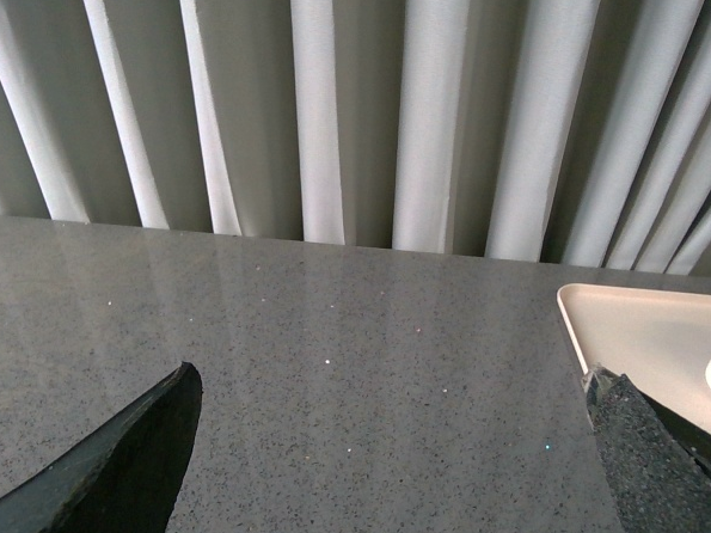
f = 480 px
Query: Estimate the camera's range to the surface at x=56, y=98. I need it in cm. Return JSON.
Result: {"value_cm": 64.0}
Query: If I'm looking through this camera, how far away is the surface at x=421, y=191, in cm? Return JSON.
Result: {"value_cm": 62.8}
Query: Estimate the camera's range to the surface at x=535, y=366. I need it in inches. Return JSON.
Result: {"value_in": 18.5}
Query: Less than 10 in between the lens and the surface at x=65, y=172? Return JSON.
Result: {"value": false}
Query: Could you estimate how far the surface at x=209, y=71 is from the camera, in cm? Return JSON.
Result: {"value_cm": 55.5}
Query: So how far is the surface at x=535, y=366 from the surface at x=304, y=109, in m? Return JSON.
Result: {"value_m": 0.394}
